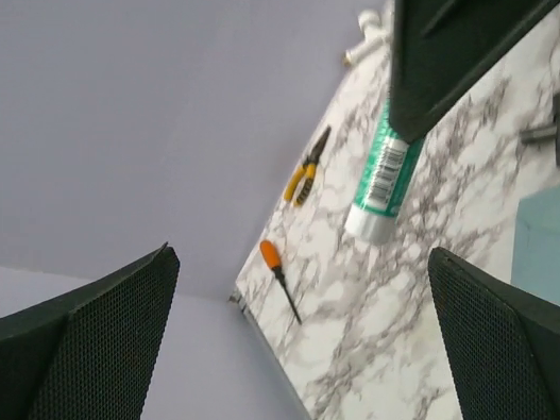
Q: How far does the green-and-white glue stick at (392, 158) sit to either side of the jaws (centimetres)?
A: 3.4 cm right.
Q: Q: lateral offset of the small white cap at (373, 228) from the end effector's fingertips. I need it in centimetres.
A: 2.7 cm right.
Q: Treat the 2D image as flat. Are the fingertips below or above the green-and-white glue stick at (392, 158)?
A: Below.
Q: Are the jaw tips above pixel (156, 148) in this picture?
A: No.
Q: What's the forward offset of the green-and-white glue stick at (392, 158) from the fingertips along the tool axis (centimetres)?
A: 3.2 cm.
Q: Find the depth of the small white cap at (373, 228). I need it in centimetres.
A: 16.5 cm.
